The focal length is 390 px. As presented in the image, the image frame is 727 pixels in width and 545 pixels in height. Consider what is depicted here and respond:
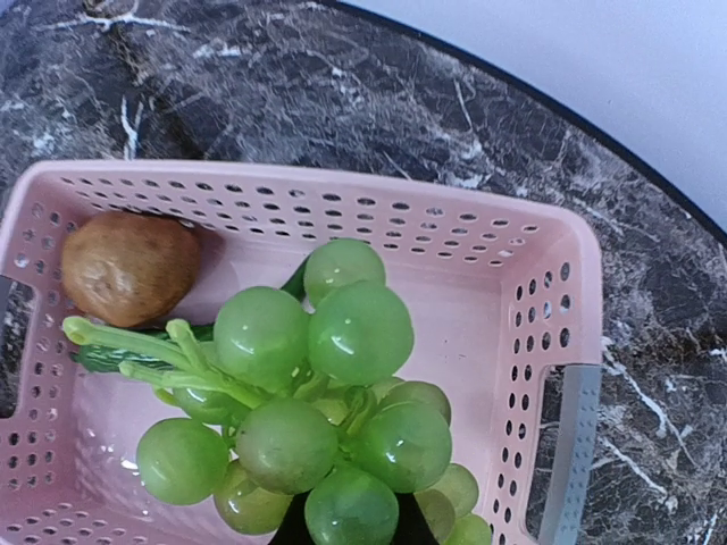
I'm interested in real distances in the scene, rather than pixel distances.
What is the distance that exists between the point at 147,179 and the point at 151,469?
13.8 cm

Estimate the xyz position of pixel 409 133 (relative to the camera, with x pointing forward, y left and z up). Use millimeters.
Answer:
(252, -39, 95)

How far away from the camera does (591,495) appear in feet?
0.62

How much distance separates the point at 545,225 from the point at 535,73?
0.19 m

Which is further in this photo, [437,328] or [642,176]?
[642,176]

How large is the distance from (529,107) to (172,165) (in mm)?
253

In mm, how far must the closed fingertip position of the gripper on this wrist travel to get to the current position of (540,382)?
113

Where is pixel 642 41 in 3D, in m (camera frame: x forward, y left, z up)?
(0.184, -0.201, 0.161)

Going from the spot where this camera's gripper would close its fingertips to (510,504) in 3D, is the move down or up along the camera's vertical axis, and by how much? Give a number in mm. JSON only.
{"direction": "down", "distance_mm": 62}

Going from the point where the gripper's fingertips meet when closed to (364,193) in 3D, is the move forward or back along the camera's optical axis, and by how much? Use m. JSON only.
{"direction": "forward", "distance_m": 0.066}

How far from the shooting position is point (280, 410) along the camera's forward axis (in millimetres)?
80

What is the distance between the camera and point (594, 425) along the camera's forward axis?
12.6 cm

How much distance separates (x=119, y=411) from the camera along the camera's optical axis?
8.08 inches

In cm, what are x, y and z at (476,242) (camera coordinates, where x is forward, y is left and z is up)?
(18.5, -6.1, 1.5)

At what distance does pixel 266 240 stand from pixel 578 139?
0.792 feet

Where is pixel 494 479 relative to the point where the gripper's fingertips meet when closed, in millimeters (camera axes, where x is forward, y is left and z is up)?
(89, -77, -61)

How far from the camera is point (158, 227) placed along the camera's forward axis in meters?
0.19

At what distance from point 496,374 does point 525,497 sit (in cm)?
7.6

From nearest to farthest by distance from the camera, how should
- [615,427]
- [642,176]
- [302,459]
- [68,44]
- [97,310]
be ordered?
[302,459] → [97,310] → [615,427] → [642,176] → [68,44]

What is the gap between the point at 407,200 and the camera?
0.16 m

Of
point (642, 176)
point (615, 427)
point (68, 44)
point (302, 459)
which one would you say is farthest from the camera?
point (68, 44)

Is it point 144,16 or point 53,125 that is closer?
point 53,125

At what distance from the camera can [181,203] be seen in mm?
188

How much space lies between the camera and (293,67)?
0.27 m

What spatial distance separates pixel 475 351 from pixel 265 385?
0.513 feet

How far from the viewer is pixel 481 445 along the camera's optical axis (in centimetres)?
19.9

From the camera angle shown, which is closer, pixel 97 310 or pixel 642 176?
pixel 97 310
